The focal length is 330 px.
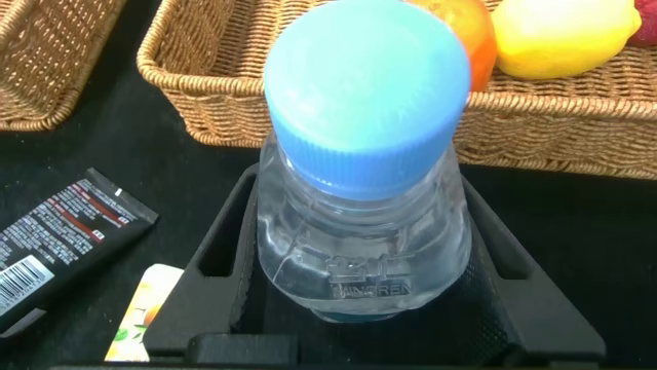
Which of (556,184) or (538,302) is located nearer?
(538,302)

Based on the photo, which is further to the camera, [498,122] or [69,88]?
[69,88]

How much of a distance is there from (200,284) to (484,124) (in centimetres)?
16.6

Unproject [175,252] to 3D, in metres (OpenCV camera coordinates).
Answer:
(-0.099, 0.042, 0.218)

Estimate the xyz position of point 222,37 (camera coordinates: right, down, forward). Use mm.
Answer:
(-88, -128, 282)

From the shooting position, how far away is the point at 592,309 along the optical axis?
7.23 inches

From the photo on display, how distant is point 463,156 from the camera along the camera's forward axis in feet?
0.710

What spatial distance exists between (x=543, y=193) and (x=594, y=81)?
3.97 inches

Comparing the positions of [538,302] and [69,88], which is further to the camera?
[69,88]

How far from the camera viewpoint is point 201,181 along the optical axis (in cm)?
23.7

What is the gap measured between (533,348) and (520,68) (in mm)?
204

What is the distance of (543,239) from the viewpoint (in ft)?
0.661

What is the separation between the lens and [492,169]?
223 millimetres

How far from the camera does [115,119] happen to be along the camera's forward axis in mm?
268

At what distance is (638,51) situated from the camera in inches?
9.69

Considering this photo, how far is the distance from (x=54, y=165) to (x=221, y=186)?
13.8cm

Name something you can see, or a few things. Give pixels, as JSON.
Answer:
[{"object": "blue cap", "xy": [366, 87]}]

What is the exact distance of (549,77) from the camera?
0.733 feet
